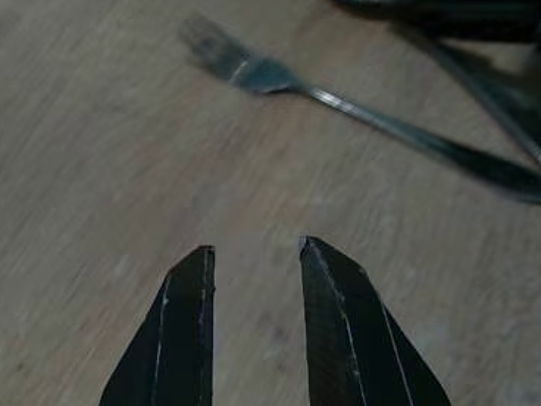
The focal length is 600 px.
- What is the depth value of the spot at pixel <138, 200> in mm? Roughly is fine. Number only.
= 237
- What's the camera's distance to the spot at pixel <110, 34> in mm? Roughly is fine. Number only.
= 297
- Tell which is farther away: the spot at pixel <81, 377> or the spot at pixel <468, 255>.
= spot at pixel <468, 255>
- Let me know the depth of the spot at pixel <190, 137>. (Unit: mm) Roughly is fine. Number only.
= 258
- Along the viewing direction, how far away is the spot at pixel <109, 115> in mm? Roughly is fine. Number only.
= 264
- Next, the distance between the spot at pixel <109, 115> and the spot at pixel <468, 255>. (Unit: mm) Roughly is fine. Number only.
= 159
